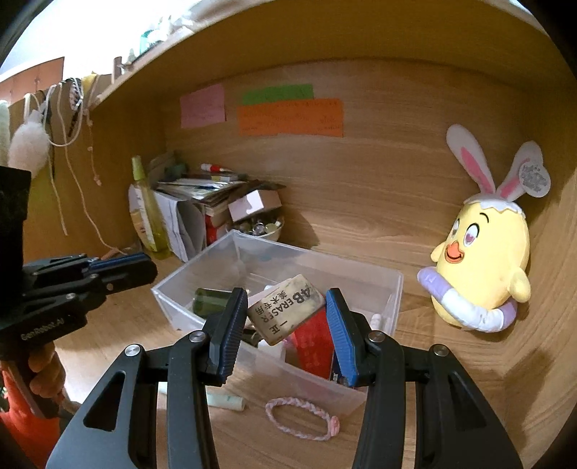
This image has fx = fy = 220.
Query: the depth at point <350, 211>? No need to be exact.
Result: 38 cm.
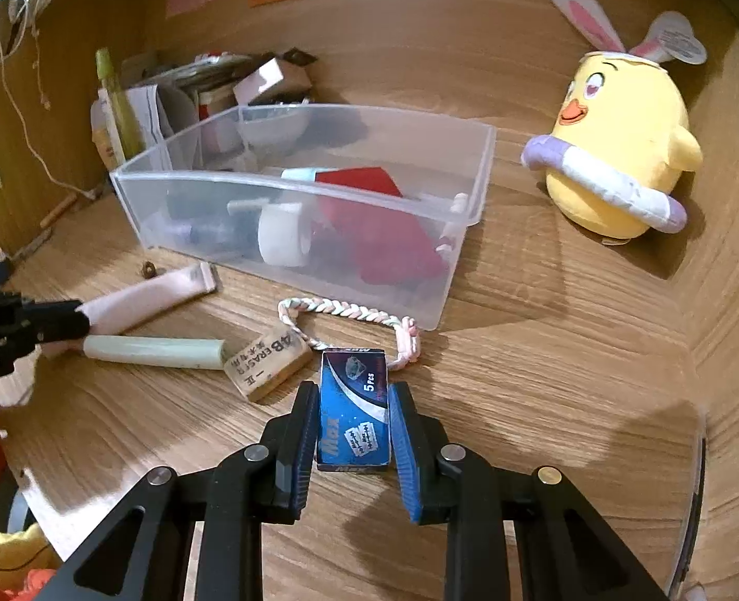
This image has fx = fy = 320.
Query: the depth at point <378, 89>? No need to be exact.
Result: 34 cm.
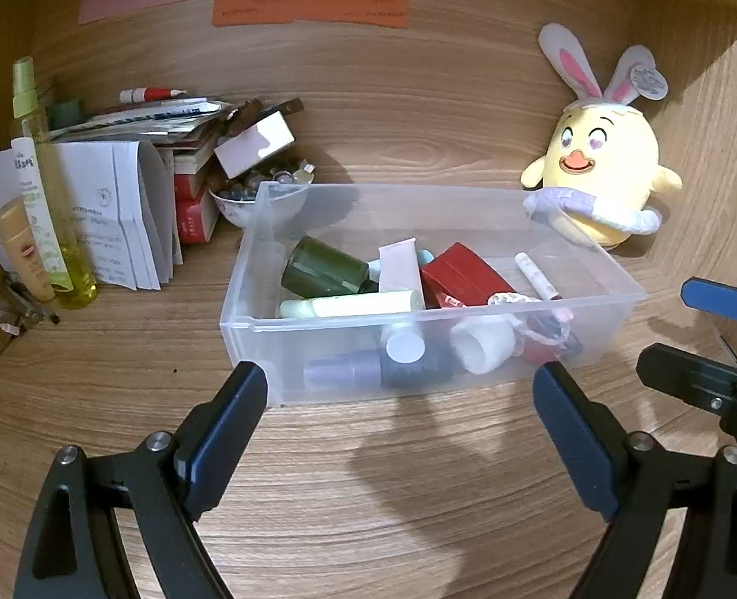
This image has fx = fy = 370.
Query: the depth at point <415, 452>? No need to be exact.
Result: 19 cm.
